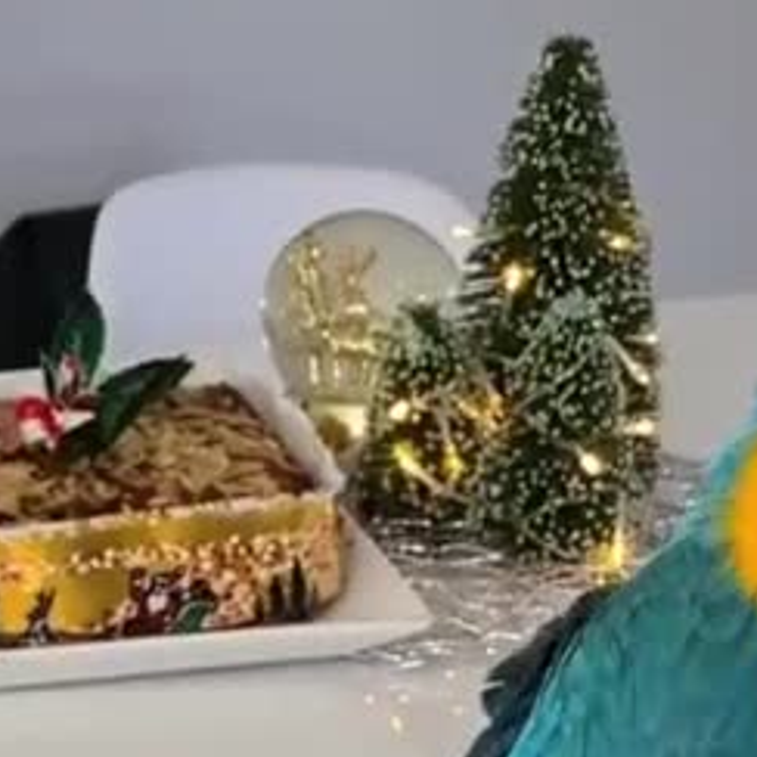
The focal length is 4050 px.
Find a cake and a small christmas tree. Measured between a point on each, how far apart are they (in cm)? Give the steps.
Cake: at (44, 513), depth ≈ 152.9 cm
Small christmas tree: at (566, 259), depth ≈ 166.1 cm
Offset across the image ≈ 21.9 cm
Depth offset = 166.1 - 152.9 = 13.2 cm
Total distance = √(offset across the image² + depth offset²) = √(21.9² + 13.2²) = 25.6 cm
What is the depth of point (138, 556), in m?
1.53
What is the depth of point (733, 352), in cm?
202.4
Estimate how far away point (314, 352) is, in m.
1.78
